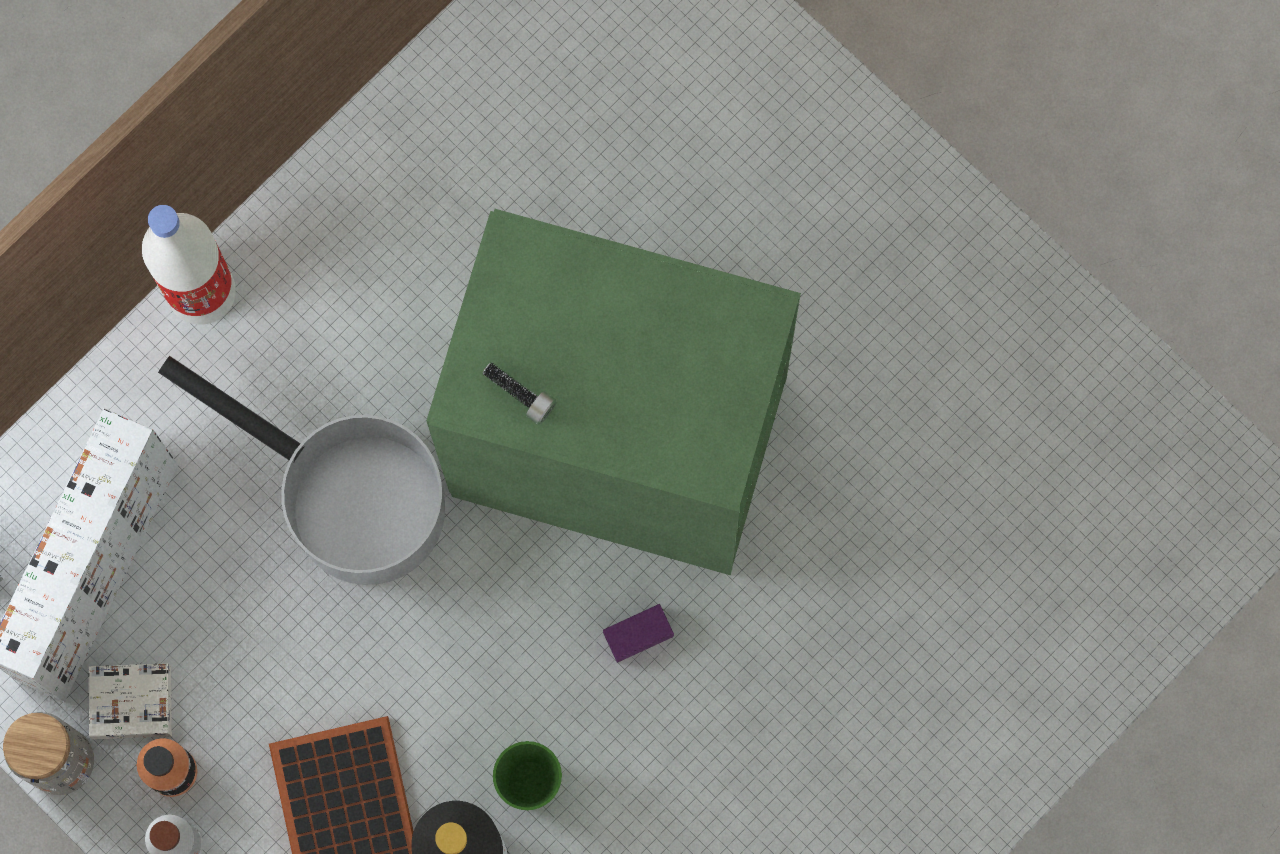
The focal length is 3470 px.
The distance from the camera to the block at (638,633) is 3.69 metres.
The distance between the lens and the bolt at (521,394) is 3.36 metres.
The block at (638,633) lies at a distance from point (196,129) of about 0.76 metres.
